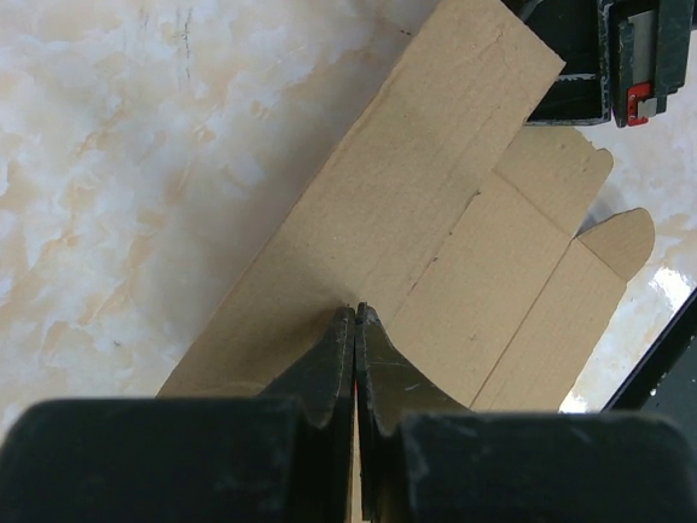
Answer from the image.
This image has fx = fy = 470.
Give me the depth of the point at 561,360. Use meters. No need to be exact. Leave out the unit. 0.28
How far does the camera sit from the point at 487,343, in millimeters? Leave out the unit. 265
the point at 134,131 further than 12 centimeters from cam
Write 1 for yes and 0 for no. 1
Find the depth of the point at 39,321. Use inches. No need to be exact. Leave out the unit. 8
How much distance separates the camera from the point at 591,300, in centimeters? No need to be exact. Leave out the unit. 28
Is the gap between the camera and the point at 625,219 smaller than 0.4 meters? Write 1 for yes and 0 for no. 1
